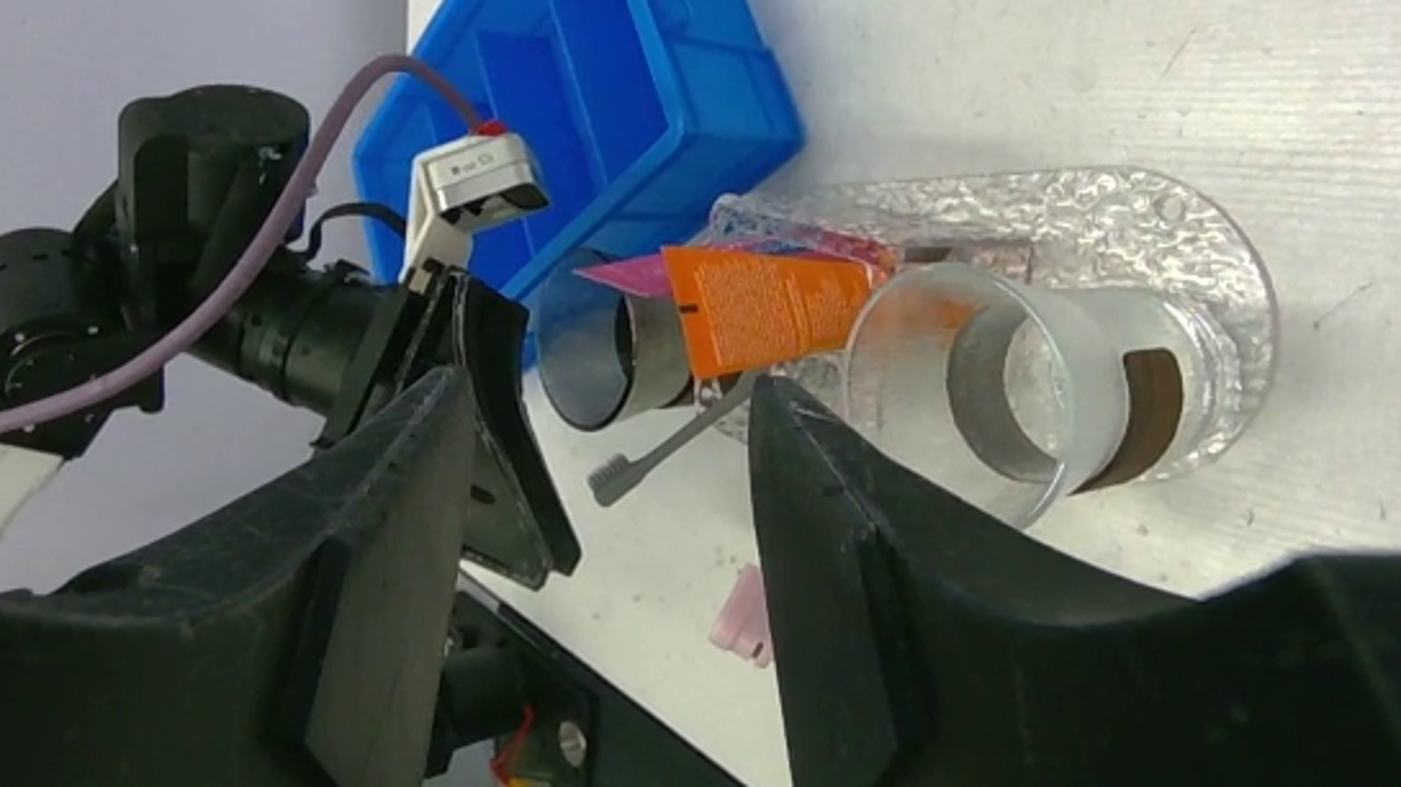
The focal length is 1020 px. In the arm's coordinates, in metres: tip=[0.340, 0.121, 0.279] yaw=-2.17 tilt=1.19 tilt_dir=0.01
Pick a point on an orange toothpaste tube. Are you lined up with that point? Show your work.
Orange toothpaste tube: at (754, 312)
Where the gripper would land if lowered straight down: (1340, 327)
Gap right in the image ≈ -0.127 m
Gap up in the image ≈ 0.003 m
Image right, in the arm's axes = (cos(yaw), sin(yaw)) = (cos(-2.17), sin(-2.17)) = (-0.564, -0.826)
Image up, in the arm's axes = (-sin(yaw), cos(yaw)) = (0.826, -0.564)
Move = gap right × image right + gap up × image up = -0.127 × (-0.564, -0.826) + 0.003 × (0.826, -0.564) = (0.074, 0.103) m
Target = tip + move = (0.340, 0.121) + (0.074, 0.103) = (0.414, 0.224) m
Length of the move = √(0.074² + 0.103²) = 0.127 m
Lined up (within 0.02 m)? 0.127 ≥ 0.02, so no
